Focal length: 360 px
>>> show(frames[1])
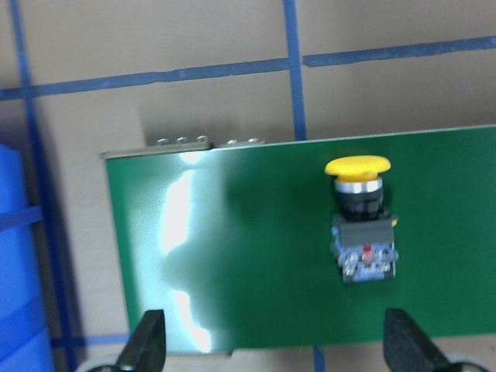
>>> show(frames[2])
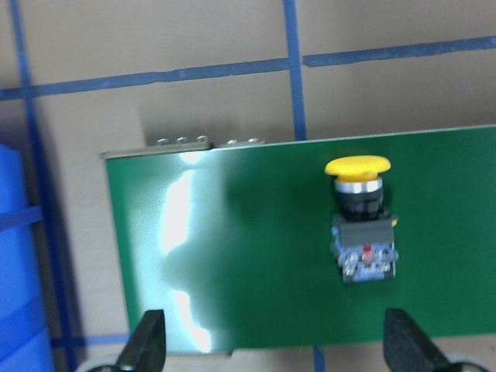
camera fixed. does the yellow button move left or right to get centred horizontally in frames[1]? left
